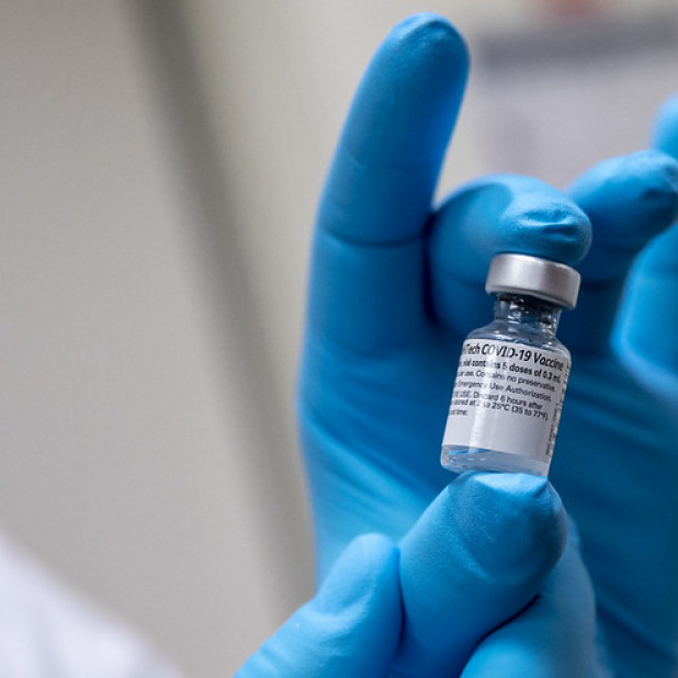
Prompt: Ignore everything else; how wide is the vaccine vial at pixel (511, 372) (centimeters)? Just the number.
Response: 1.6

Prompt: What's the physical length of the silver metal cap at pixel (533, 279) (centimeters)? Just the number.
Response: 1.3

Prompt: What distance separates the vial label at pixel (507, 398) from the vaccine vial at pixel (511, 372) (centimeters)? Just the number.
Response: 0.4

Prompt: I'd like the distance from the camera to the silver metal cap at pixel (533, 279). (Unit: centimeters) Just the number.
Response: 19.1

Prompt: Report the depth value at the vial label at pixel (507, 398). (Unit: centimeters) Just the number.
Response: 18.7

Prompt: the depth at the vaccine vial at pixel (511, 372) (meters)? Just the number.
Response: 0.187

